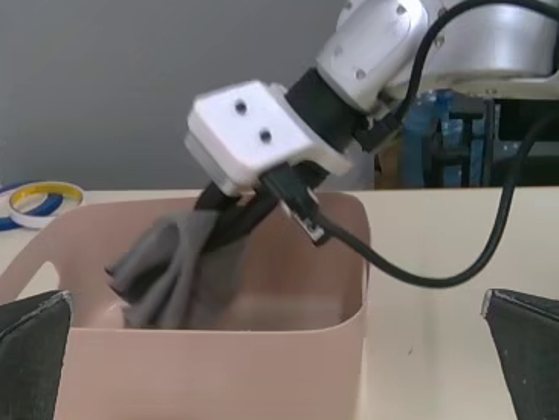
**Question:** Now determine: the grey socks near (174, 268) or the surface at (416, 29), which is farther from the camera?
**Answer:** the grey socks near (174, 268)

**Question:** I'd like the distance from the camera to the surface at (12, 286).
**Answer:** ~41.5 cm

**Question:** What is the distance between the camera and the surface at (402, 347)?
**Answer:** ~42.9 cm

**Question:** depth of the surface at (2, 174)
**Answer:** ~89.6 cm

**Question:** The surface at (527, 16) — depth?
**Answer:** ~30.2 cm

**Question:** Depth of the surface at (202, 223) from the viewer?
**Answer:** ~34.7 cm

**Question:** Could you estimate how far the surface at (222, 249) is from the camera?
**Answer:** ~37.5 cm

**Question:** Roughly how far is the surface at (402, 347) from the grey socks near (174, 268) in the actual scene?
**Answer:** ~17.5 cm

